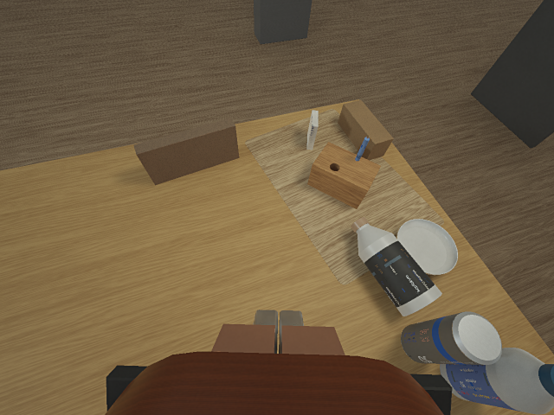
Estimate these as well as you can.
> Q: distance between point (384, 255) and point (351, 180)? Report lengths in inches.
5.7
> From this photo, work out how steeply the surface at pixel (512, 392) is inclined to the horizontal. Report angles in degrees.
60
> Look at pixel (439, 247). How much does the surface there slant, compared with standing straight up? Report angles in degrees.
89
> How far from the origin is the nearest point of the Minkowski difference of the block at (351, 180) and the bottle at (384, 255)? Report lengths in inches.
1.5
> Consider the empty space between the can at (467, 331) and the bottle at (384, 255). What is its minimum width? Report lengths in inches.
0.6
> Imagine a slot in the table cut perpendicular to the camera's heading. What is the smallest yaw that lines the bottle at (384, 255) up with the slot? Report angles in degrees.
61
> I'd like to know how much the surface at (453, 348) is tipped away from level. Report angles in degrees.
90
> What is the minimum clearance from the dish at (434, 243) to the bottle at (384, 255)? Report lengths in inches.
0.4
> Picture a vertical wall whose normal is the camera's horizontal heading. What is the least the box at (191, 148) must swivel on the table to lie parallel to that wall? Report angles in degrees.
26
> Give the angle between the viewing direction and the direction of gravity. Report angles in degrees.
31
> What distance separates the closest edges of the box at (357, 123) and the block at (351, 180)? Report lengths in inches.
2.3
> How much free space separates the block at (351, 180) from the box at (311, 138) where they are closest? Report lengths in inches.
1.6
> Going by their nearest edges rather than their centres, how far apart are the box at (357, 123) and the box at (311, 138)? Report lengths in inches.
3.0
